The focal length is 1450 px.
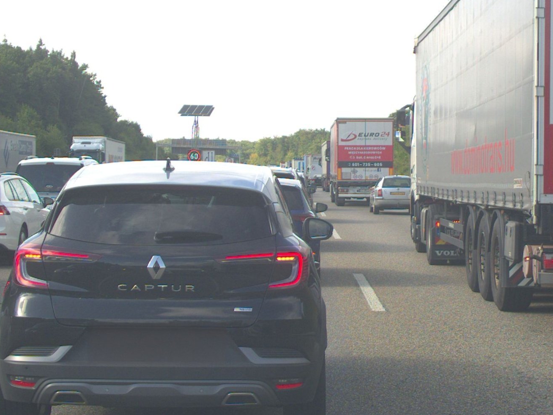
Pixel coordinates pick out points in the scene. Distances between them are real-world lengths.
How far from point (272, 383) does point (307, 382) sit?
0.18 metres

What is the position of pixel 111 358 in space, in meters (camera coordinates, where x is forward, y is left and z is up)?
(6.97, 0.79, -0.72)

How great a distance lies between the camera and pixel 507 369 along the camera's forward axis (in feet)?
38.2

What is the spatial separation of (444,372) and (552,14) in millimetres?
3479

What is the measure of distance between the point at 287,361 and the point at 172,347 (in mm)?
586

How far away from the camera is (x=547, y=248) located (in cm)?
1436

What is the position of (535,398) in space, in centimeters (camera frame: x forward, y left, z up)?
(981, -176, -129)

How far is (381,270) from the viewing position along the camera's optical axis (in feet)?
73.9

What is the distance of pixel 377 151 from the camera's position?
64.3 m

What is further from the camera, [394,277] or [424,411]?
[394,277]

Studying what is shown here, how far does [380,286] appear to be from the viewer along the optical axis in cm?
1939

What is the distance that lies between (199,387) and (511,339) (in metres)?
6.53

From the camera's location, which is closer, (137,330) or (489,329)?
(137,330)

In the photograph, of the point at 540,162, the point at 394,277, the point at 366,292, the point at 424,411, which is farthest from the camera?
the point at 394,277

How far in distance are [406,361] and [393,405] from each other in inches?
87.8

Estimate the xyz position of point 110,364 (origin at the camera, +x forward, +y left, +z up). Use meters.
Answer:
(7.24, 0.82, -0.77)

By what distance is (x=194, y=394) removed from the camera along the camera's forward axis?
7228mm

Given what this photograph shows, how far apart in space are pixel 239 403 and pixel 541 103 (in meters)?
6.26

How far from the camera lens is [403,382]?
1048 cm

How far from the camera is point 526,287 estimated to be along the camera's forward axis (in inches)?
589

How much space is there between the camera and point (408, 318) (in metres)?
15.0

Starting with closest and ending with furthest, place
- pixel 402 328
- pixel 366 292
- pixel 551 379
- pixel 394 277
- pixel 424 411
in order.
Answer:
pixel 424 411, pixel 551 379, pixel 402 328, pixel 366 292, pixel 394 277

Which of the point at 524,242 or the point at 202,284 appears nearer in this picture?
the point at 202,284
